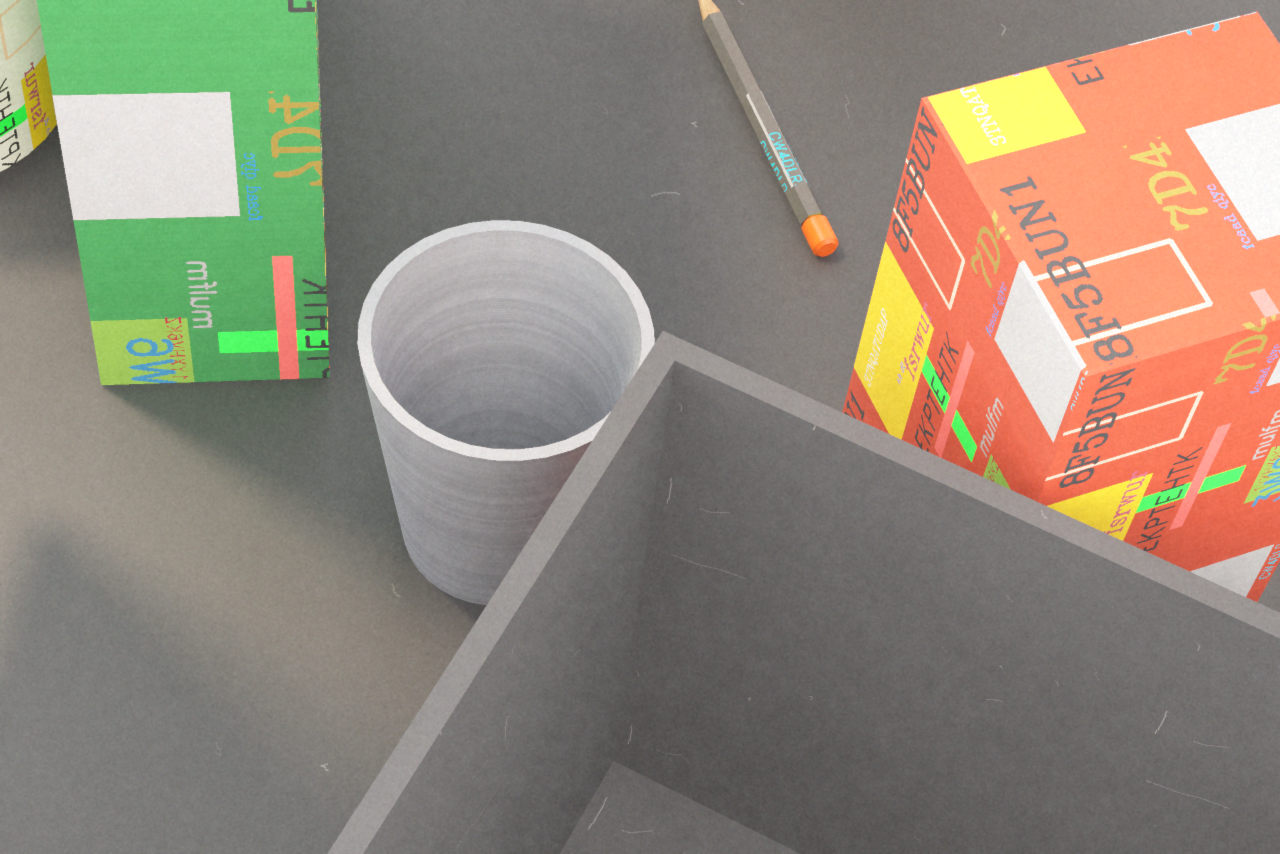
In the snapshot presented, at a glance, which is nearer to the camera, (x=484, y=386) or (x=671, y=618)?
(x=671, y=618)

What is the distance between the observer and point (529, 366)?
0.64 meters

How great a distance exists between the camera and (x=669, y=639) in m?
0.56

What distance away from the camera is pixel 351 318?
69.2 centimetres

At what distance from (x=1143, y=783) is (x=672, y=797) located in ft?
0.45

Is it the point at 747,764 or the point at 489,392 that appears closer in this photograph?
the point at 747,764

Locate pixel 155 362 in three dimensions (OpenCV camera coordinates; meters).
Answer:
(-0.126, -0.017, 0.667)

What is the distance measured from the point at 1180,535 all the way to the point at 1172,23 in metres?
0.30

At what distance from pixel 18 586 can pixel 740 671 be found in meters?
0.19

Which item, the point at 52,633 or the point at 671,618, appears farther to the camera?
the point at 52,633

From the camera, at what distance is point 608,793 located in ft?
2.02

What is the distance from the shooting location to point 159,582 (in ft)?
2.11

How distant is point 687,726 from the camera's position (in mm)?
590

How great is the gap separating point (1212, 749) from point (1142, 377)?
0.08m

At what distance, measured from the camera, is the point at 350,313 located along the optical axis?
693mm

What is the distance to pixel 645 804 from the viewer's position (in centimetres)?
61.5

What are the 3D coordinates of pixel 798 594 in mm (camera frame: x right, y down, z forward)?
(32, 34, 524)
